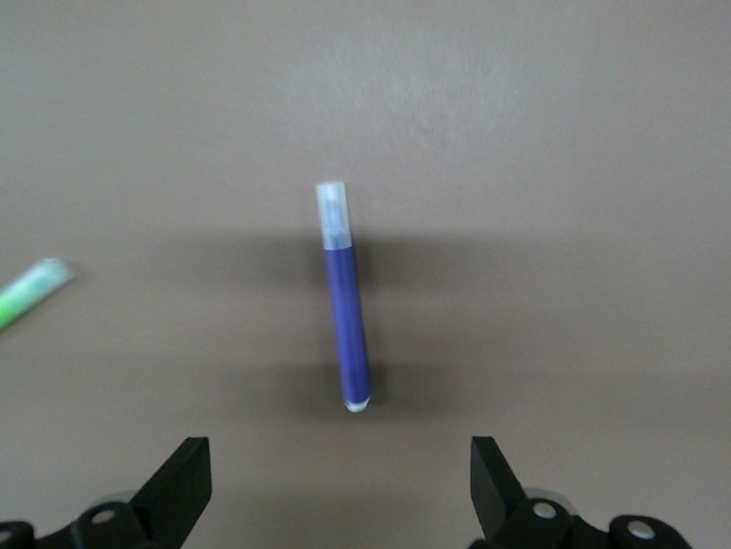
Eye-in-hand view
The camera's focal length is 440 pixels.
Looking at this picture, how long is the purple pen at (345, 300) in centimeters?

About 13.0 cm, I think.

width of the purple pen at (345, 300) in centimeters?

I'd say 1.6 cm.

